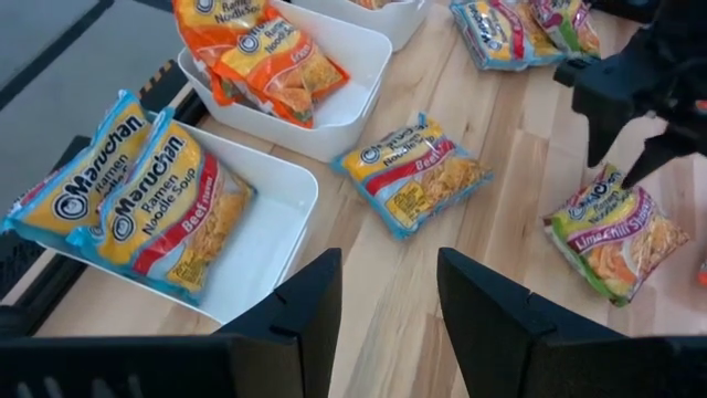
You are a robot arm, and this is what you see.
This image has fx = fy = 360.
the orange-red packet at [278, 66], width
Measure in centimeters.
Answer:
10.8 cm
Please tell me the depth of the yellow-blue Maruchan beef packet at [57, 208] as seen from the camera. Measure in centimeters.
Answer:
25.5 cm
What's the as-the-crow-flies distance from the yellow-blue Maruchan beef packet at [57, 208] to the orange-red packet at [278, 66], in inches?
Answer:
8.9 in
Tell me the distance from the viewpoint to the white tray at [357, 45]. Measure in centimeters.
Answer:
41.4 cm
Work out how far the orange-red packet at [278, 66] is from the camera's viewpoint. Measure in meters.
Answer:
0.367 m
